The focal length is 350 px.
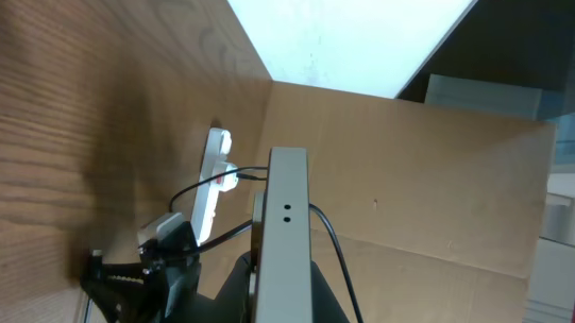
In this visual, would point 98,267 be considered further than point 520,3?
No

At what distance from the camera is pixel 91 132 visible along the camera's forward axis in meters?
0.314

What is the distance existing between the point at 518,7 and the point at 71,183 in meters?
0.669

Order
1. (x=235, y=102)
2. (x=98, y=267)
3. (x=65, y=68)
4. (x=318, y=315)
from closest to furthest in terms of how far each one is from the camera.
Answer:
(x=318, y=315)
(x=65, y=68)
(x=98, y=267)
(x=235, y=102)

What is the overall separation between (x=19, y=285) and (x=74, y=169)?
0.335ft

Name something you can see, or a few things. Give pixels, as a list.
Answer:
- slab [286,245]

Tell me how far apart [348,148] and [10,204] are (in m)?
0.848

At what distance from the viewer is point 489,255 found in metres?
0.915

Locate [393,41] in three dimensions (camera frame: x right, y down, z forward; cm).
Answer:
(19.0, -21.5, 62.9)

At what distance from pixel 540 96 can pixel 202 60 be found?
0.900 m

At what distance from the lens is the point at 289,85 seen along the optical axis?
104.2 cm

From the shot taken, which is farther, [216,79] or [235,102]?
[235,102]

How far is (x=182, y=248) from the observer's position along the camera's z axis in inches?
12.09

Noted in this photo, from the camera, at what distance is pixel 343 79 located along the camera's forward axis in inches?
35.83

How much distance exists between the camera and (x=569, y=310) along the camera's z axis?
2676 mm

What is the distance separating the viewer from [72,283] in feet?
1.075

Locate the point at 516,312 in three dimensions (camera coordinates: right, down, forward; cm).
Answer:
(57.7, 38.4, 89.8)

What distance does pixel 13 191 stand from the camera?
242 mm
